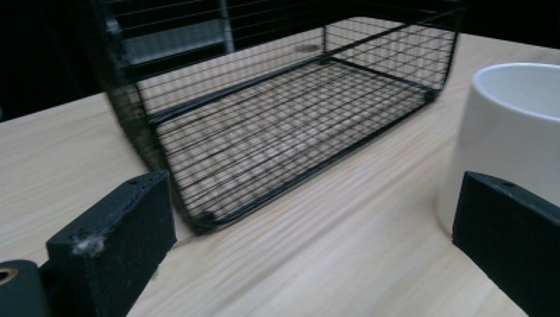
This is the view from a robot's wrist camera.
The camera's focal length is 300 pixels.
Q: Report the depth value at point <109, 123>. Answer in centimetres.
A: 36.3 centimetres.
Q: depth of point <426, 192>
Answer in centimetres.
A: It's 23.7 centimetres away.
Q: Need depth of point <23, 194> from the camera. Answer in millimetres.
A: 268 millimetres, roughly.
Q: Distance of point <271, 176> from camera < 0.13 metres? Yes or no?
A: no
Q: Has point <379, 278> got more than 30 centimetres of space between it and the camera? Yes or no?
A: no
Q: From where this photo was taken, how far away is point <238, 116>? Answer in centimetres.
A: It's about 35.0 centimetres away.
